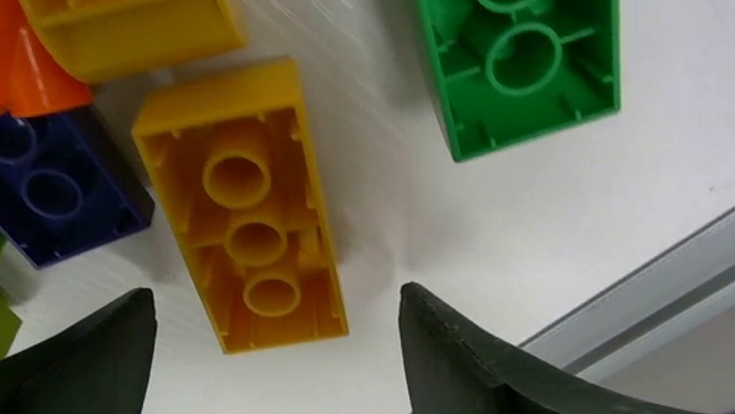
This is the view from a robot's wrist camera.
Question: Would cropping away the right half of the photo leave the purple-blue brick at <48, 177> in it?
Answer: Yes

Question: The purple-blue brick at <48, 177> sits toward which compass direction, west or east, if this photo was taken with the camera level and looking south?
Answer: East

